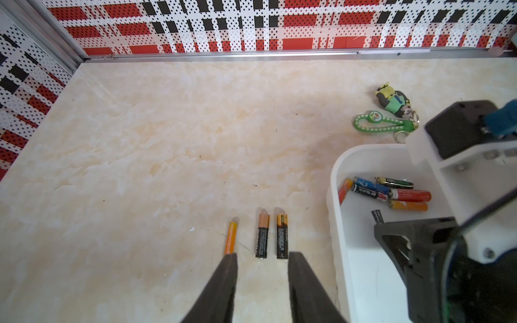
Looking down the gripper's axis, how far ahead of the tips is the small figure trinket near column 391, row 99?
0.245 m
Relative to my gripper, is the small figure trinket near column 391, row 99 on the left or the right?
right
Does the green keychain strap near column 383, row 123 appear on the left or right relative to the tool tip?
right
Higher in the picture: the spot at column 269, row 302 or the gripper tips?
the gripper tips
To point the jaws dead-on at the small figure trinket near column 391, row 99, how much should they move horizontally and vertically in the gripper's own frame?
0.216 m right; 0.037 m up
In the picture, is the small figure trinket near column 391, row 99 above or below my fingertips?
above
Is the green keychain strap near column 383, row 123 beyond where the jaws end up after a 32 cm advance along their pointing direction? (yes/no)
no
